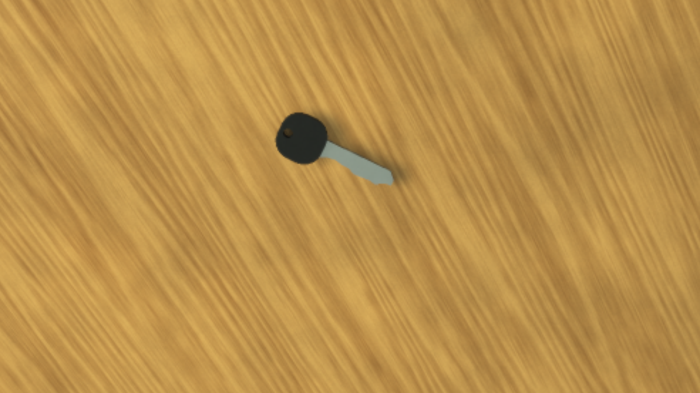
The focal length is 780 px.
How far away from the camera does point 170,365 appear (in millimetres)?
371

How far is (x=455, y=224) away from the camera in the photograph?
1.121ft

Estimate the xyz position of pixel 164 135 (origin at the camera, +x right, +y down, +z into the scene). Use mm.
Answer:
(-78, -26, 333)

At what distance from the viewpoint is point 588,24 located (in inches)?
12.26

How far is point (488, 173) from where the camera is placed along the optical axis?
333mm

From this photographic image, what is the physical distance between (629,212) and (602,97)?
0.053 meters

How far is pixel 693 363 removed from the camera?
36.1 centimetres

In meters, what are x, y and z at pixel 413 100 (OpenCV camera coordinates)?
(0.026, -0.040, 0.324)

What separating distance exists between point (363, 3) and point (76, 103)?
12.6 cm

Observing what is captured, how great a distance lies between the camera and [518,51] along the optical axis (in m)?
0.316

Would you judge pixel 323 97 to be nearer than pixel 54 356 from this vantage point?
Yes

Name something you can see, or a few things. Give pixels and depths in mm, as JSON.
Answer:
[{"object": "key", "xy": [317, 145], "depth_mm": 328}]

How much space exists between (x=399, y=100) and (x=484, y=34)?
43mm

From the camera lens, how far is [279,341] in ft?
1.195

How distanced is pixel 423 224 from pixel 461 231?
0.057 ft

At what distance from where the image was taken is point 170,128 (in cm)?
33.2

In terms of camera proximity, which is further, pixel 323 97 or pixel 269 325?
pixel 269 325

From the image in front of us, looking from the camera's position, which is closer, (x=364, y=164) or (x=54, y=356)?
(x=364, y=164)
